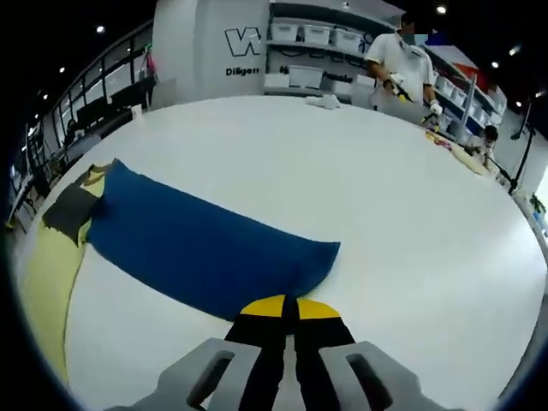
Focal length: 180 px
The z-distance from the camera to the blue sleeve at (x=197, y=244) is 15 cm.
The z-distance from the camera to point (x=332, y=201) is 21 cm.
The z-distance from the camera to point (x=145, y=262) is 13 cm.
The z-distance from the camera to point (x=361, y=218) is 19 cm.
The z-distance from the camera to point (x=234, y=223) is 17 cm.
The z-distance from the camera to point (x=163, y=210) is 18 cm.
